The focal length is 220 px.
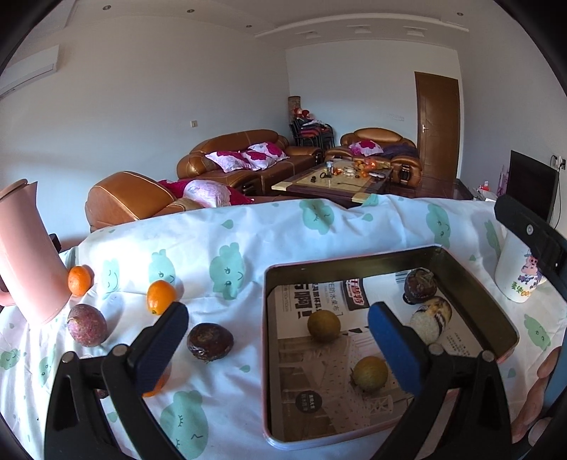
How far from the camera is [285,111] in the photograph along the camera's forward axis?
3875 millimetres

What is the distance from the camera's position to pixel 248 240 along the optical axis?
0.249 metres

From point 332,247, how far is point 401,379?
0.581 ft

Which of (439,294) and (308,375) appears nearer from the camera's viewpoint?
(308,375)

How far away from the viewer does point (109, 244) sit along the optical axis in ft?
0.839

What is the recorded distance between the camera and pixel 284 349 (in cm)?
16.7

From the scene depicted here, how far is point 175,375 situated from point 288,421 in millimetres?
101

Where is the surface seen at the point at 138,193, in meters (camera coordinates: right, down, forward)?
(-0.745, -0.262, 0.975)

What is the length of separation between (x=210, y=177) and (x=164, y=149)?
0.778m

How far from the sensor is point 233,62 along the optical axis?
2482mm

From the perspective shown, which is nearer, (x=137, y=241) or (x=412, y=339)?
(x=412, y=339)

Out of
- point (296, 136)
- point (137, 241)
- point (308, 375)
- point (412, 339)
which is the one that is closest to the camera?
point (412, 339)

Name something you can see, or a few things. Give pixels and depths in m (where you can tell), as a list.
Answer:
- purple passion fruit (86, 325)
- dark wrinkled fruit (420, 285): 0.180 m
- metal tray (476, 299)
- pink jug (28, 254)

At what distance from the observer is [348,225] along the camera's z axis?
239mm

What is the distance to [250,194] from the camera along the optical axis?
213.7 centimetres

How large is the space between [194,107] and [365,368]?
3.039 meters

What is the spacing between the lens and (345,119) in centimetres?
360.5

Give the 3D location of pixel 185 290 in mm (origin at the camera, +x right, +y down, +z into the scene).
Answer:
(-109, 58, 238)
